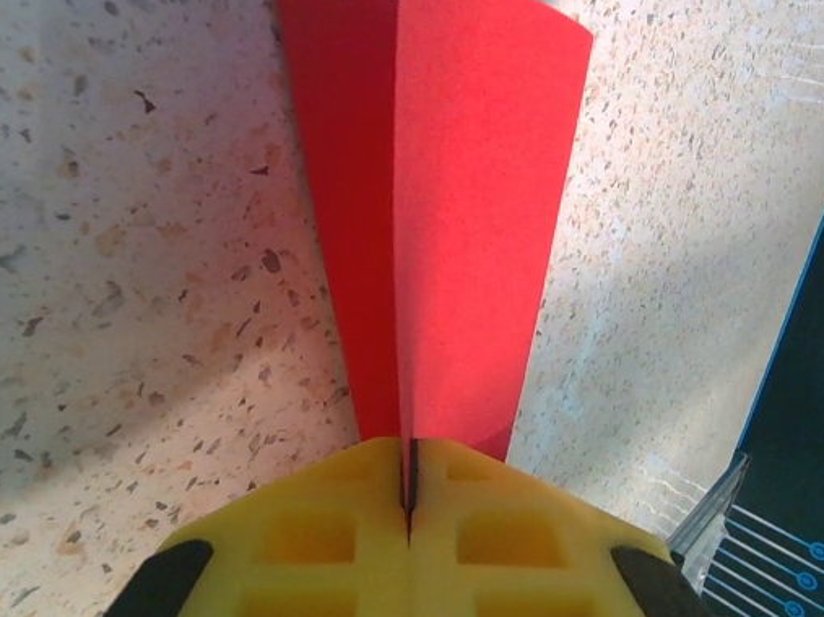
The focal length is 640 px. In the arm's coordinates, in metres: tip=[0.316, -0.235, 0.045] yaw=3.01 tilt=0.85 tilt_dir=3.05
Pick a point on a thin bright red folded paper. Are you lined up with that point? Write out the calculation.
Thin bright red folded paper: at (442, 177)
Where the gripper would land if lowered vertically: (267, 375)
Error right in the image ≈ 0.041 m
Error up in the image ≈ 0.028 m
Image right, in the arm's axes = (cos(yaw), sin(yaw)) = (cos(3.01), sin(3.01)) = (-0.991, 0.131)
Image up, in the arm's axes = (-sin(yaw), cos(yaw)) = (-0.131, -0.991)
Move = error right · image right + error up · image up = 0.041 · (-0.991, 0.131) + 0.028 · (-0.131, -0.991) = (-0.044, -0.022) m
Goal = tip + move = (0.316, -0.235) + (-0.044, -0.022) = (0.272, -0.257) m
Distance to move = √((-0.044)² + (-0.022)²) = 0.049 m
Lined up (within 0.02 m)? 0.049 ≥ 0.02, so no
